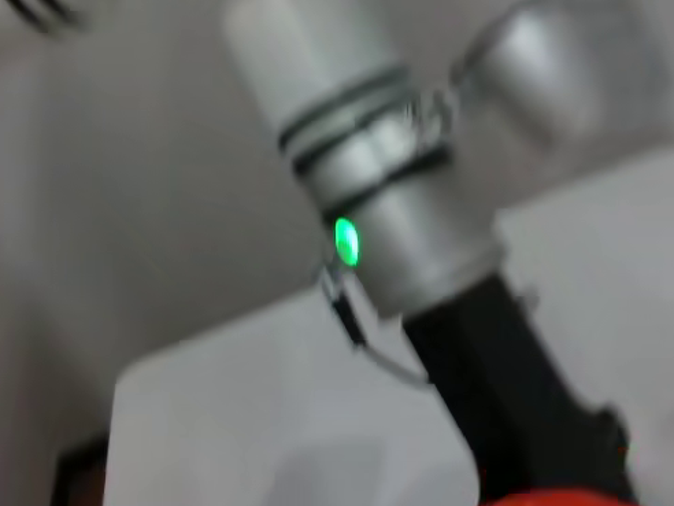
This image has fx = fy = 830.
Operator: Is the spot at (x=473, y=488) less than 100 cm away from where the picture was taken?
Options: Yes | No
Robot: Yes
Operator: I want to know how far the spot at (x=502, y=143) is from the camera.
Options: 200 cm | 101 cm
Robot: 101 cm
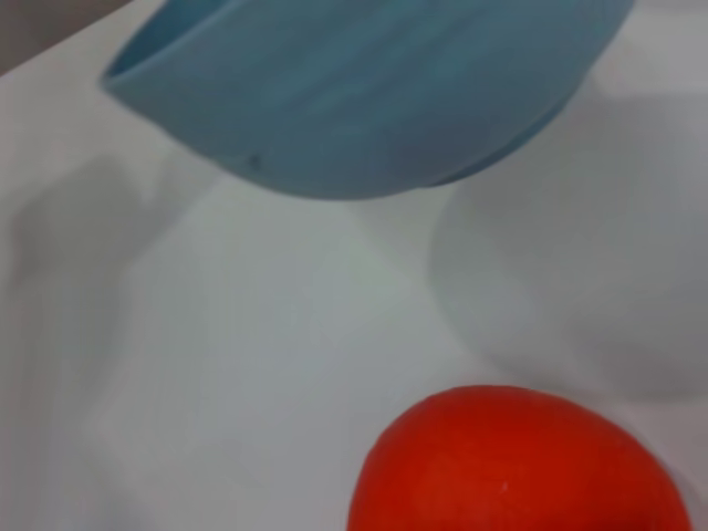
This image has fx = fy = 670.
Operator: Is the spot at (x=371, y=354) less than 11 cm away from where the picture was taken?
Options: Yes | No
Robot: No
Operator: I want to know how far the spot at (x=485, y=310) is from the camera.
Options: 24 cm | 14 cm | 8 cm | 5 cm
Robot: 24 cm
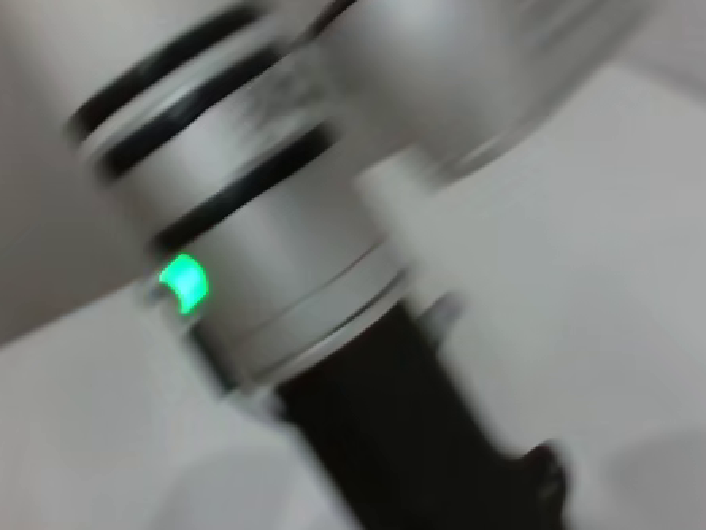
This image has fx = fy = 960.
Operator: Is the spot at (x=571, y=257) less than 30 cm away from where the picture was taken?
Options: No | Yes
Robot: No
Operator: I want to know how far the spot at (x=656, y=278) is from the camera.
Options: 16 cm | 53 cm | 30 cm
Robot: 53 cm
